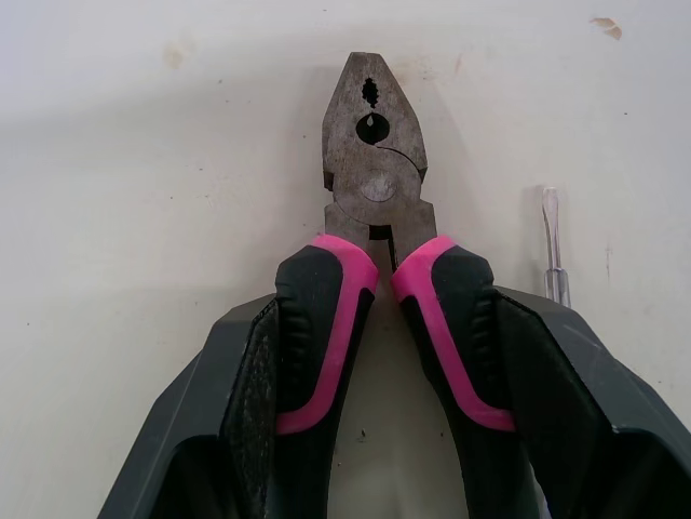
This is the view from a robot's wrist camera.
### distance camera the spot at pixel (320,327)
I need it in millimeters.
82 mm.

### how about the spot at pixel (307,104), is it farther than 60 mm from the camera
Yep.

### How far does the spot at pixel (361,144) lie from the point of view of this shot (millimeters)?
103 mm.

### Based on this photo, what's the distance between the spot at pixel (307,104) and the spot at pixel (588,304) (millimeters)?
96 mm.

### Is the spot at pixel (588,304) further away from the camera than the spot at pixel (605,359)?
Yep.

### Between the spot at pixel (557,383) and the spot at pixel (320,327), what's the distance (millimeters)?
42 mm.

